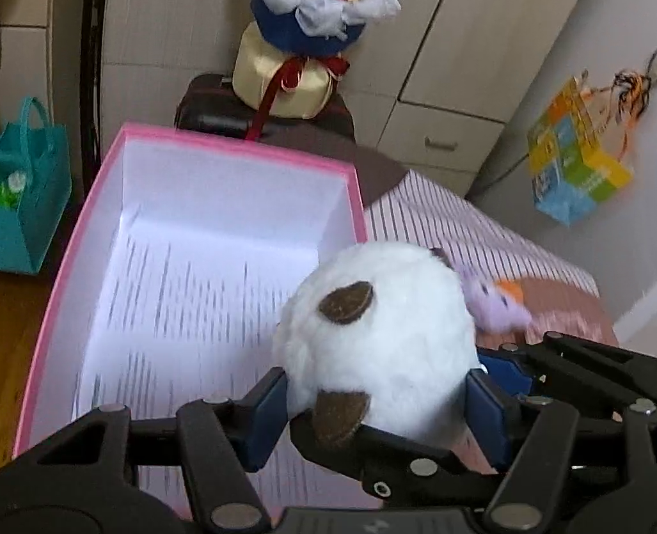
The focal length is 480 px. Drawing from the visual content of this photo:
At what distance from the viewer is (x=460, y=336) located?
14.4 cm

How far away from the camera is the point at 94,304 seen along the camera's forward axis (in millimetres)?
358

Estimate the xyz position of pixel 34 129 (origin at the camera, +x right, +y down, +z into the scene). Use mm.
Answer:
(-668, -304, 896)

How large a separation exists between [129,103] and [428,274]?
3.470 feet

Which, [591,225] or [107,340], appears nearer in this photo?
[107,340]

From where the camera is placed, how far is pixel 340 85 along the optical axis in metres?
1.080

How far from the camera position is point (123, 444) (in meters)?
0.081

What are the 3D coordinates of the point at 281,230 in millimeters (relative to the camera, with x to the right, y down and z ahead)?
(-45, -35, 456)

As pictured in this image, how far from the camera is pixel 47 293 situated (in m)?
1.079

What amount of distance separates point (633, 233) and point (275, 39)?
76.3cm

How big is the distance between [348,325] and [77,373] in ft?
0.865

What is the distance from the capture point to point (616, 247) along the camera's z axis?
2.784 feet

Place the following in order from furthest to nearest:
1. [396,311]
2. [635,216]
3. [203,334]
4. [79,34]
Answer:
[79,34]
[635,216]
[203,334]
[396,311]

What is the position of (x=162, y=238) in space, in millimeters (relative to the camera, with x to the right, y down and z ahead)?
(-158, -27, 435)

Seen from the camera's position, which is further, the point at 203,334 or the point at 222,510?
the point at 203,334

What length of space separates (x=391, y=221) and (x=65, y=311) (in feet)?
1.233

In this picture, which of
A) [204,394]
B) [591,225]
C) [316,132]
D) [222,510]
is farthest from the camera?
[591,225]

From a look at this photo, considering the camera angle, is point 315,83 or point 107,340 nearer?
point 107,340

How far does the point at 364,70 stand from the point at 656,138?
0.669 metres

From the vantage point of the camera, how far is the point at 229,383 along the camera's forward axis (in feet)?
1.197

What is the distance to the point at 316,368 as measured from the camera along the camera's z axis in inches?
5.50

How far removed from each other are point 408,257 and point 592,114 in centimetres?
88.5

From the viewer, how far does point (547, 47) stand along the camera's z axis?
1.052 m
